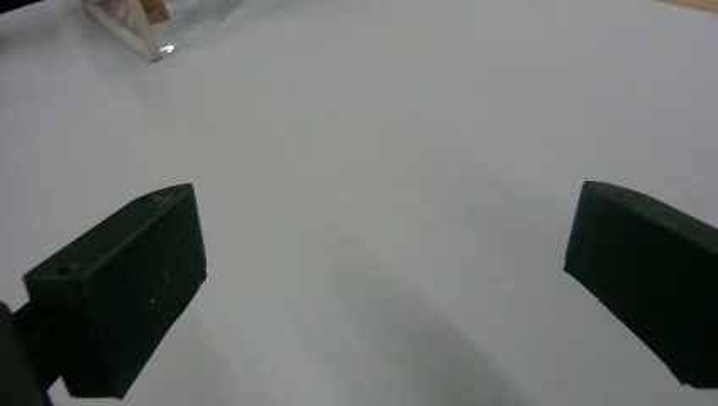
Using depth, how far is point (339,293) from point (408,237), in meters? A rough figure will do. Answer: 0.04 metres
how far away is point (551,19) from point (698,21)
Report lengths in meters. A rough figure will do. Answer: 0.10 metres
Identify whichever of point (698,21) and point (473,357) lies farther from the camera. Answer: point (698,21)
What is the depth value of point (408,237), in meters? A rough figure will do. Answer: 0.18 metres
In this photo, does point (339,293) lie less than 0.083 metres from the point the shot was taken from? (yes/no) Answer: no
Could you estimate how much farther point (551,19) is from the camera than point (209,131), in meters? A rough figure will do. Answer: 0.05 metres
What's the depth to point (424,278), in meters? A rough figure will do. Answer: 0.16 metres
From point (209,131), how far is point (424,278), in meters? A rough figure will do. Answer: 0.18 metres
